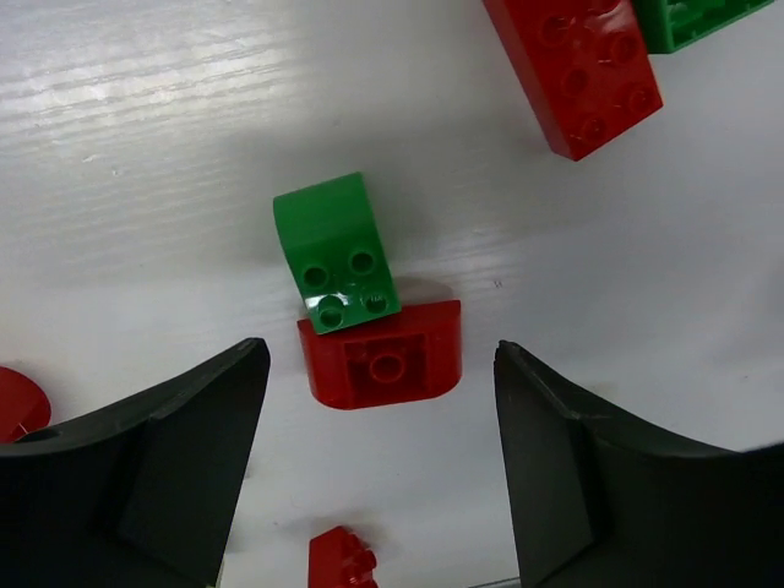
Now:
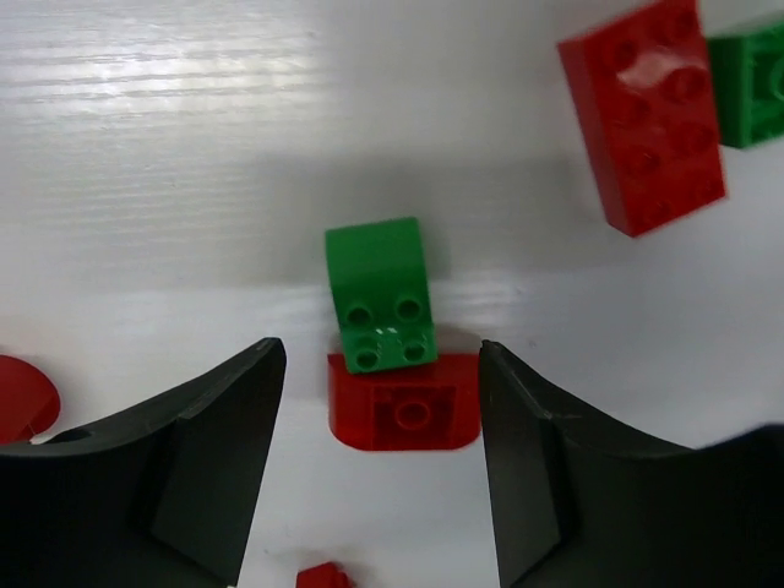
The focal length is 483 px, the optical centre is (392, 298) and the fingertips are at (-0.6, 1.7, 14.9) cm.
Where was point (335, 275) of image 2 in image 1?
[286, 239]
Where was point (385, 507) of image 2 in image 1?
[380, 465]
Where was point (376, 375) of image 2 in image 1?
[343, 332]
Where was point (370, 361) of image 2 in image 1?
[335, 320]
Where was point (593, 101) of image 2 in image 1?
[513, 27]
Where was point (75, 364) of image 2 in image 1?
[58, 365]
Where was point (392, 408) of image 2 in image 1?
[366, 363]
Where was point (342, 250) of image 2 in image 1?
[290, 214]
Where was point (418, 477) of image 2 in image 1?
[406, 430]
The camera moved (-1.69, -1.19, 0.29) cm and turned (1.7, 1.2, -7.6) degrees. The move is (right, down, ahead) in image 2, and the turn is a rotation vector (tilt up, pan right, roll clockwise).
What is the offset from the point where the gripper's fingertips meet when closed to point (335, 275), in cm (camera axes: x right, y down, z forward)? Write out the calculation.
Same point in image 1: (286, 239)
Lens distortion: small
With the camera's turn undone = (286, 239) rotated by (-1.7, -1.2, 7.6) degrees = (284, 239)
Disparity in x = 284 - 335 = -51 px
Pixels from centre = 284 - 392 = -108 px
Depth = (focal length · move right - pixels from centre · move ahead) / disparity = (483 · (-1.69) - (-108) · 0.29) / (-51) = (-816.27 - (-31.32)) / (-51) = -784.95 / (-51) = 15.4 cm
Right of the camera = (x - centre x) · depth / focal length = (335 - 392) · 15.4 / 483 = -1.8 cm
Down from the camera = (y - centre y) · depth / focal length = (275 - 298) · 15.4 / 483 = -0.7 cm
From the fingertips = (right, down, depth) - fingertips = (-1.8, -0.7, 15.4) - (-0.6, 1.7, 14.9) = (-1.2, -2.4, 0.5) cm
Would closing now pinch that exact spot? no
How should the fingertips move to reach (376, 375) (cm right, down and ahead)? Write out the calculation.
Same point in image 1: (343, 332)
Lens distortion: small
With the camera's turn undone = (343, 332) rotated by (-1.7, -1.2, 7.6) degrees = (328, 339)
Disparity in x = 328 - 376 = -48 px
Pixels from centre = 328 - 392 = -64 px
Depth = (focal length · move right - pixels from centre · move ahead) / disparity = (483 · (-1.69) - (-64) · 0.29) / (-48) = (-816.27 - (-18.56)) / (-48) = -797.71 / (-48) = 16.6 cm
Right of the camera = (x - centre x) · depth / focal length = (376 - 392) · 16.6 / 483 = -0.5 cm
Down from the camera = (y - centre y) · depth / focal length = (375 - 298) · 16.6 / 483 = 2.6 cm
From the fingertips = (right, down, depth) - fingertips = (-0.5, 2.6, 16.6) - (-0.6, 1.7, 14.9) = (0.1, 0.9, 1.7) cm
Would closing now pinch that exact spot? no
